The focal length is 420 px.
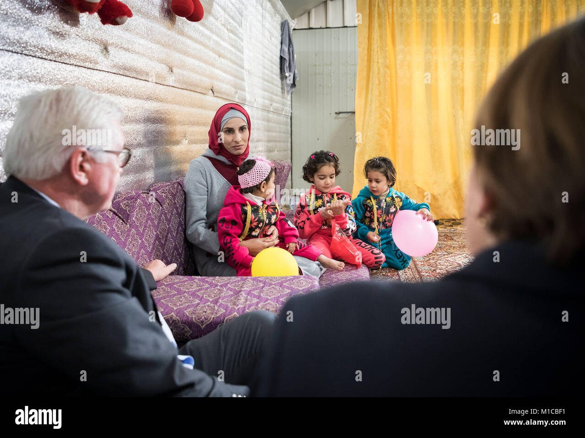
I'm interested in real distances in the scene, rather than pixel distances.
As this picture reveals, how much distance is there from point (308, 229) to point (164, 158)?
102 cm

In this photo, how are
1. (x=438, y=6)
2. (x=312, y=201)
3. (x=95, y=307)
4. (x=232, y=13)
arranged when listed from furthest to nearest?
(x=438, y=6) → (x=232, y=13) → (x=312, y=201) → (x=95, y=307)

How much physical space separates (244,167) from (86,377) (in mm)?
1648

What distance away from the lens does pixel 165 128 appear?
7.81ft

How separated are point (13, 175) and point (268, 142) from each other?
4191 millimetres

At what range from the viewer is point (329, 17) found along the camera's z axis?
20.0 ft

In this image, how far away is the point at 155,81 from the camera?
2.25 meters

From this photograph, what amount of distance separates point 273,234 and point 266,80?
9.75ft

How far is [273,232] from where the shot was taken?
236 cm

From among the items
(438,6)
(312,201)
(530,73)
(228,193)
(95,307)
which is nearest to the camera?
(530,73)

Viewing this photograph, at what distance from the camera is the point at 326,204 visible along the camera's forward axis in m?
2.88

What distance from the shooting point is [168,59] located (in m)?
2.39

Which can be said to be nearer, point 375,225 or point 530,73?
point 530,73

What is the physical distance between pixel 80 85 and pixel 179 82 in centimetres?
99

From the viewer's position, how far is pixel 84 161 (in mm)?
840

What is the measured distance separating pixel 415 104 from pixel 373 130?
0.58m

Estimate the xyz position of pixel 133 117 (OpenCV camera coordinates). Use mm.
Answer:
(-759, -484, 2010)

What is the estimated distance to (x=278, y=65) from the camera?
17.6 feet

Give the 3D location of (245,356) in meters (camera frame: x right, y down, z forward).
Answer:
(-0.13, 0.39, 1.18)

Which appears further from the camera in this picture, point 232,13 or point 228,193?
point 232,13

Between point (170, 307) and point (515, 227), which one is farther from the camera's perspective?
point (170, 307)

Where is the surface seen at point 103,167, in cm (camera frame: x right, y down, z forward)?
(-39, -11, 87)

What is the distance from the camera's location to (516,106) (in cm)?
51
